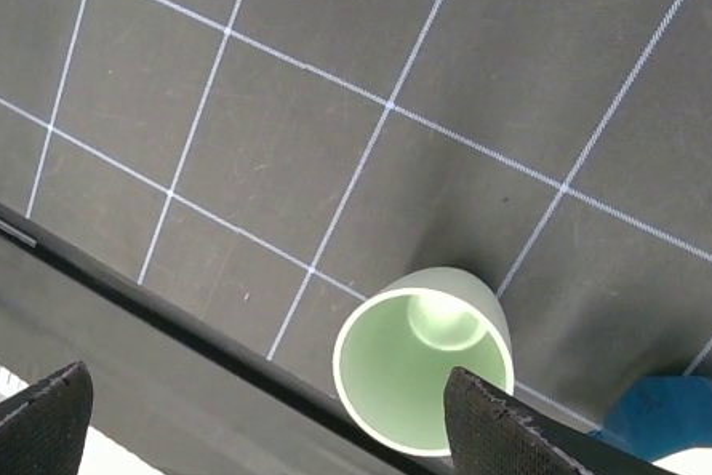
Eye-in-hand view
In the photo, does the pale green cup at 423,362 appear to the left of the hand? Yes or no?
no
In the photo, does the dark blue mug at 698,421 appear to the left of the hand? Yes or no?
no
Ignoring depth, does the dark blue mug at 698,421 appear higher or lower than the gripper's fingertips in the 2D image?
lower
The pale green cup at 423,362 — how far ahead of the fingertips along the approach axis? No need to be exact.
12 centimetres
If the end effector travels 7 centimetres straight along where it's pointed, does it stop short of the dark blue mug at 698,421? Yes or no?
no
